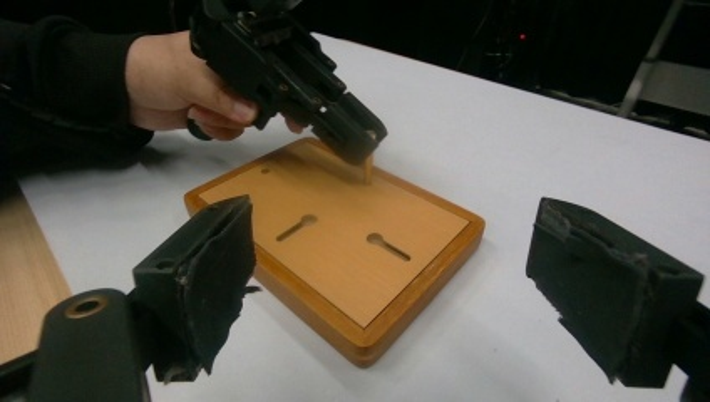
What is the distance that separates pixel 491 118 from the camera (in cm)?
40.2

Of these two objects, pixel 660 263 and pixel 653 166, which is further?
pixel 653 166

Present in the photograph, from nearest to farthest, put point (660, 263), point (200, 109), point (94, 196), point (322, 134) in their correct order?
1. point (660, 263)
2. point (322, 134)
3. point (200, 109)
4. point (94, 196)

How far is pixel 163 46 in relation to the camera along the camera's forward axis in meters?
0.247

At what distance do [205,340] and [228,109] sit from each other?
0.648 ft

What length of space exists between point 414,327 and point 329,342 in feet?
0.153

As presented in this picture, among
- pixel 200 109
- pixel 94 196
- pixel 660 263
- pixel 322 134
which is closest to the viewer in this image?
pixel 660 263

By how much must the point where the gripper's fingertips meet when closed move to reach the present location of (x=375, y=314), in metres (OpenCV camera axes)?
(0.002, 0.048, 0.064)

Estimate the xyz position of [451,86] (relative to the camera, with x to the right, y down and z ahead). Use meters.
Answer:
(0.128, -0.150, 0.478)

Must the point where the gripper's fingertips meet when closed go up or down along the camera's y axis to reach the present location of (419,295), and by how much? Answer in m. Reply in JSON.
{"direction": "down", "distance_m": 0.042}

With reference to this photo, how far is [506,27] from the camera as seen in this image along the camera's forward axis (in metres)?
1.958

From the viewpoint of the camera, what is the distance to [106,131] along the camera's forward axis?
0.282m

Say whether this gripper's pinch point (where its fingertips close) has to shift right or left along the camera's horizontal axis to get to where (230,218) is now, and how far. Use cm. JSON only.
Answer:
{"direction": "left", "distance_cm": 3.8}

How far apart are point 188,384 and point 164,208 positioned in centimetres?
14.6

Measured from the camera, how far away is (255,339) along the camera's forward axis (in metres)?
0.189

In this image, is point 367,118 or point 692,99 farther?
point 692,99

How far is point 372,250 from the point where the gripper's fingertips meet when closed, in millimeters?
101

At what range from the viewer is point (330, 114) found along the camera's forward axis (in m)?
0.228

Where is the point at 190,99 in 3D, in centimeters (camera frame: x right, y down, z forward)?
(-11.4, -7.0, 25.2)

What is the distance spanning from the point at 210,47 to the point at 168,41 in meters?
0.057

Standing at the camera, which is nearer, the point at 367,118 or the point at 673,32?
the point at 367,118

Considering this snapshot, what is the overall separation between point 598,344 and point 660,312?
0.050 feet

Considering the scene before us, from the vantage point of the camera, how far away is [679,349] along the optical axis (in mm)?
64

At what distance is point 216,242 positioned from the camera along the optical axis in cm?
7.5

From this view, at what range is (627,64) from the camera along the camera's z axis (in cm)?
144.7

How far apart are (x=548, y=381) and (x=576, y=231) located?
0.427ft

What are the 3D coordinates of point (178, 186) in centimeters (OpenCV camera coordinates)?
(-14.3, -1.1, 29.5)
